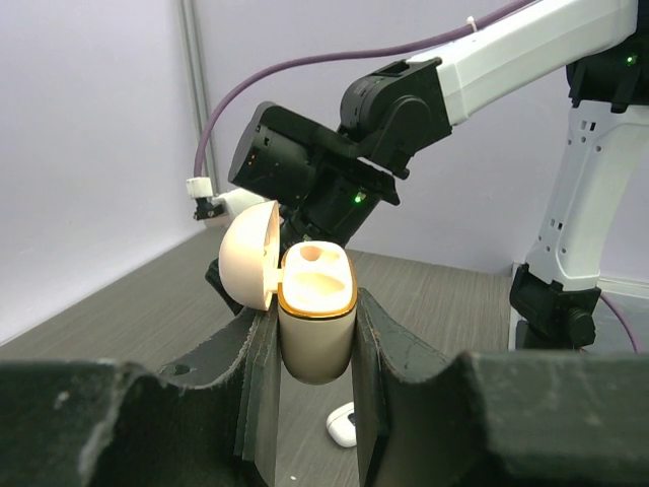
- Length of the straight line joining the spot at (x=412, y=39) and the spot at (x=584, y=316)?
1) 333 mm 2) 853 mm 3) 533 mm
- 3) 533 mm
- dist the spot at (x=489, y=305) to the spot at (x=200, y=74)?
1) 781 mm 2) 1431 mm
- 1) 781 mm
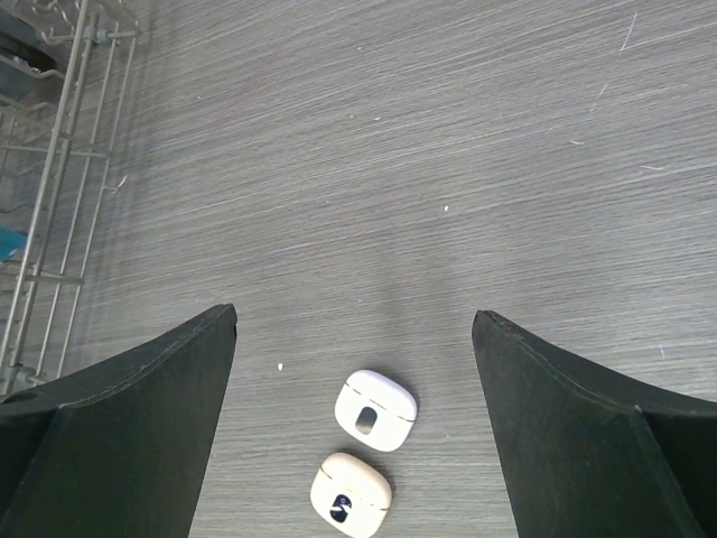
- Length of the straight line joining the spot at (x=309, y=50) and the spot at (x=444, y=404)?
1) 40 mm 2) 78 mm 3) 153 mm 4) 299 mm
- 4) 299 mm
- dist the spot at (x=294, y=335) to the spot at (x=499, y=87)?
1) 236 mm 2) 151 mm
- 1) 236 mm
